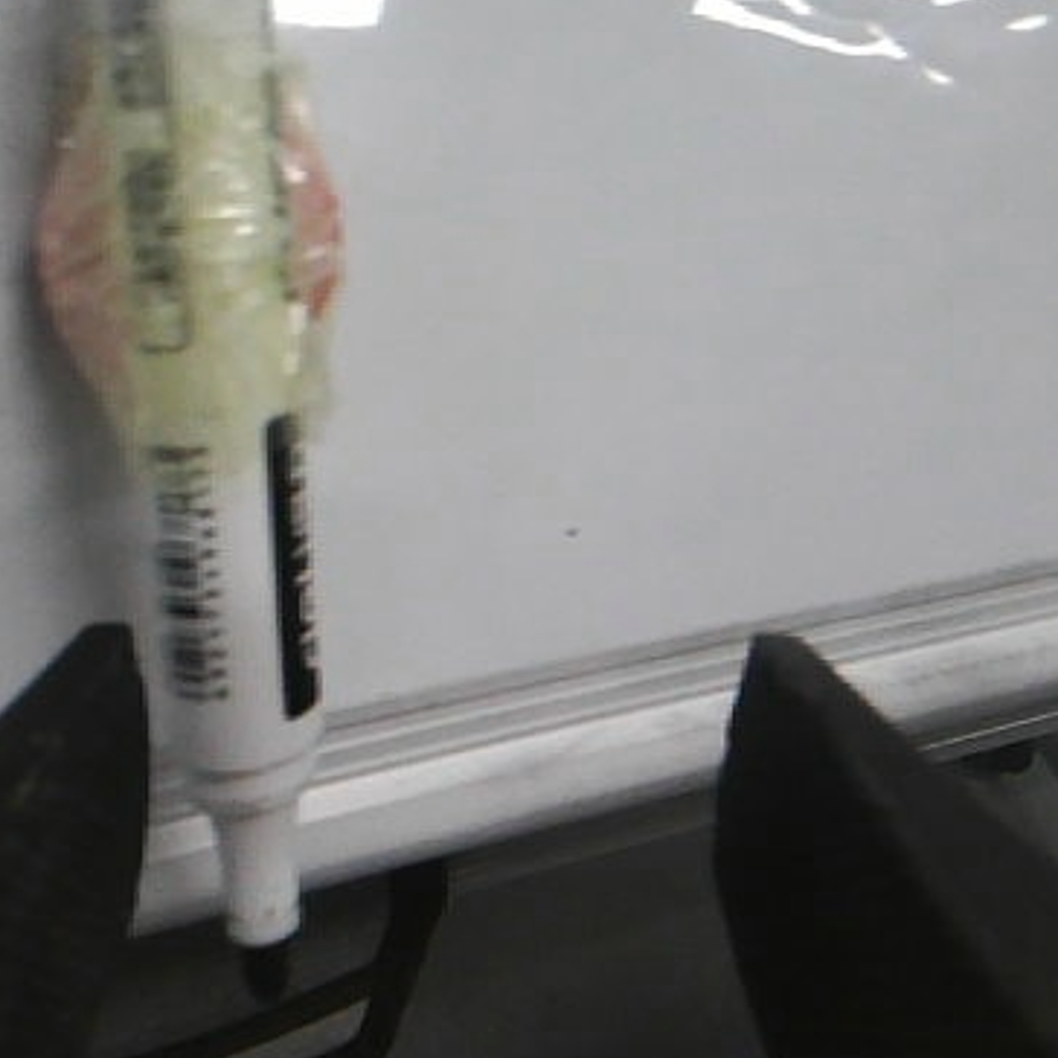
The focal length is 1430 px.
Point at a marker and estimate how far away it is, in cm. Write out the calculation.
Location: (181, 45)
Edges: (135, 342), (309, 326)
Size in the image = √((309 - 135)² + (342 - 326)²) = 175 px
Physical size ≈ 1.6 cm
Depth = focal length · physical size / size in the image = 1430 · 1.6 / 175 = 13.1 cm
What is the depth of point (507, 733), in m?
0.178
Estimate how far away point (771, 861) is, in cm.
10.0
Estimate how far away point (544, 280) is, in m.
0.171
